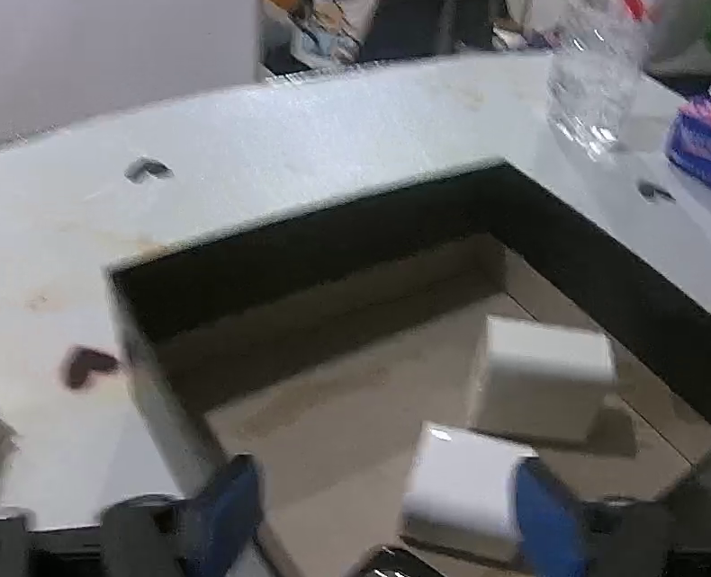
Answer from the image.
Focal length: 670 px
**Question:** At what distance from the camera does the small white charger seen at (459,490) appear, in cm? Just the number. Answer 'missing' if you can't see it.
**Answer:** 22.2

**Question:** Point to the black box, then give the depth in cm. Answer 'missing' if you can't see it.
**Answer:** (601,265), 28.8 centimeters

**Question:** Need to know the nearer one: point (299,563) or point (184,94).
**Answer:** point (299,563)

